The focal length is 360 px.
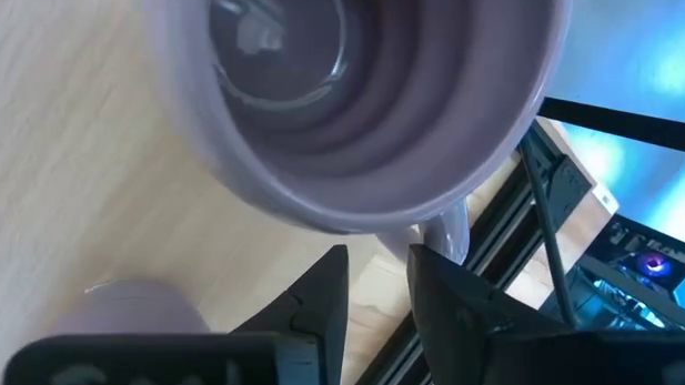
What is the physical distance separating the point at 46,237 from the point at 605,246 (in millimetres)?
1815

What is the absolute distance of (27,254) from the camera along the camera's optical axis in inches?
5.77

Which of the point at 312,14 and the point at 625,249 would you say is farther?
the point at 625,249

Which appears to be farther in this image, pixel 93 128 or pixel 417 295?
pixel 93 128

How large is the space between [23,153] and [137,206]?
4.3cm

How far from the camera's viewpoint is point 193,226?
0.171 metres

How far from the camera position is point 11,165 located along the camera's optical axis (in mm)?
134

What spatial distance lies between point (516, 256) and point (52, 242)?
33.6cm

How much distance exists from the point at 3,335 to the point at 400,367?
0.273 metres

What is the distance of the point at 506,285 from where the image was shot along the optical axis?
0.336 m

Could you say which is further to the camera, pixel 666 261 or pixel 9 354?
pixel 666 261

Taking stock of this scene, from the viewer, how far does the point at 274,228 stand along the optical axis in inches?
7.43

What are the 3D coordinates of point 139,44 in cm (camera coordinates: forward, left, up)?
(13.5, 7.6, 5.5)

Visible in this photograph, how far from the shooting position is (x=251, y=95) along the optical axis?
152 mm

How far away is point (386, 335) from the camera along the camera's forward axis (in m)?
0.310

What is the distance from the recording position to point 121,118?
5.59 inches

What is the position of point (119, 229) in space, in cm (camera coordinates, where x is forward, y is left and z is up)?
(15.7, 9.8, -1.6)

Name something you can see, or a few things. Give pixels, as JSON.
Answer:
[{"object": "ribbed lavender mug", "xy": [353, 104]}]
